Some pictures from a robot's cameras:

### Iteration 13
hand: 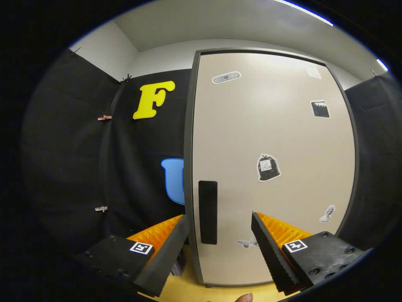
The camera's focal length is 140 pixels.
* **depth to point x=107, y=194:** 70.6 cm
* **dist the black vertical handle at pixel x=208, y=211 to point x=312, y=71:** 44.5 cm
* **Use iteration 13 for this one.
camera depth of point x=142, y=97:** 82.4 cm

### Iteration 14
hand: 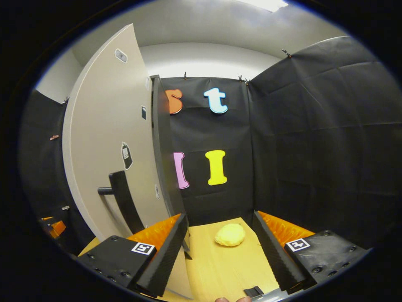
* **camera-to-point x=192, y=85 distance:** 105.8 cm
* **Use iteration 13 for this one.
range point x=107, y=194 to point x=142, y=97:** 77.9 cm
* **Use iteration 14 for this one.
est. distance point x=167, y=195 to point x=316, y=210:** 83.0 cm
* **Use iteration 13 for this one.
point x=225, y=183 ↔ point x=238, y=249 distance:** 16.5 cm
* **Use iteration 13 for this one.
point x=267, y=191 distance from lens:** 19.8 cm
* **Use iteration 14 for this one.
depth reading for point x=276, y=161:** 86.3 cm
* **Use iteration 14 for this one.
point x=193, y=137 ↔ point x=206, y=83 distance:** 59.2 cm
